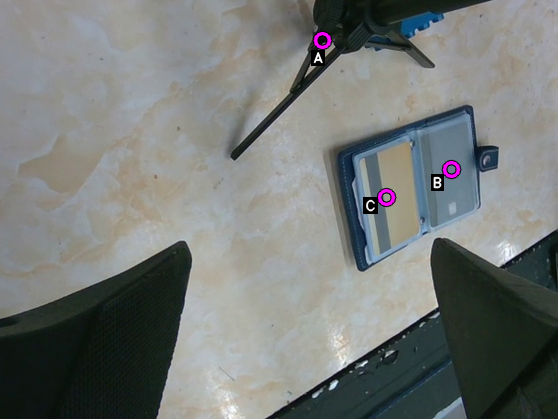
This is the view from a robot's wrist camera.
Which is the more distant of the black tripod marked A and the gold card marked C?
The gold card

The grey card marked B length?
Approx. 91 millimetres

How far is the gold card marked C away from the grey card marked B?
Approx. 76 millimetres

